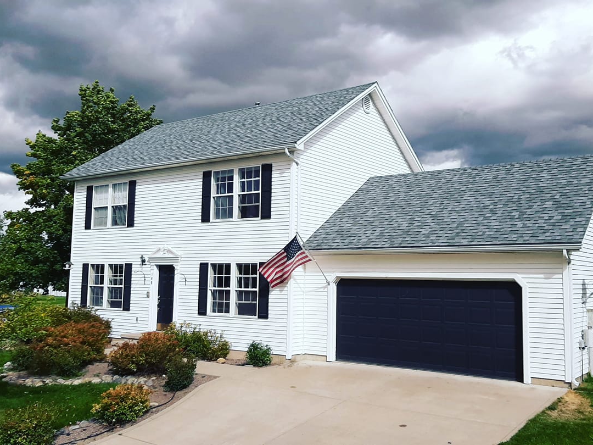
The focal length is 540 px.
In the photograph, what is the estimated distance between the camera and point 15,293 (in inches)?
638

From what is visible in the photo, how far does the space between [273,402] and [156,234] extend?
903 centimetres

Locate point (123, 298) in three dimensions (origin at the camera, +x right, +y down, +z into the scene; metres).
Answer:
(-5.94, 2.62, 18.92)

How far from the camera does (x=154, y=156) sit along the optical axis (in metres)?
19.1

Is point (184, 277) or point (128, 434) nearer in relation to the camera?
point (128, 434)

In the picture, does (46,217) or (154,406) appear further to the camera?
(46,217)

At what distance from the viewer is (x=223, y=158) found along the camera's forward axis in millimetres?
16270

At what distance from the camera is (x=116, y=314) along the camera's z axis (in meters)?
19.2

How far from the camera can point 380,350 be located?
13.9m

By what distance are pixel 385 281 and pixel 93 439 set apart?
7.74 metres

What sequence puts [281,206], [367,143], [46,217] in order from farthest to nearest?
[46,217] > [367,143] > [281,206]

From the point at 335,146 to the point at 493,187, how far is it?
5043 mm

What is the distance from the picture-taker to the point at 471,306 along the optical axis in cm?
1254

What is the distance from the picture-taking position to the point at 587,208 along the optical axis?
38.7 feet

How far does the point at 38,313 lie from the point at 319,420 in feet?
29.6

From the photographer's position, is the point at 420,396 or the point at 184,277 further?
the point at 184,277

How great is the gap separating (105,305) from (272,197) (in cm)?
825

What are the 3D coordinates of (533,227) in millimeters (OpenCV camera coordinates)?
(5315, 116, 11833)

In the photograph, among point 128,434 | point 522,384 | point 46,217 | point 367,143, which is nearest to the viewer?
point 128,434

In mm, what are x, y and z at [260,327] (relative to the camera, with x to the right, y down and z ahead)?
(-1013, 2970, 15368)

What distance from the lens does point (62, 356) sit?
1406 centimetres

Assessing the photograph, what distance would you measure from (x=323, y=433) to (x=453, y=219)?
6.89 m

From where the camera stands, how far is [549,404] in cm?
991
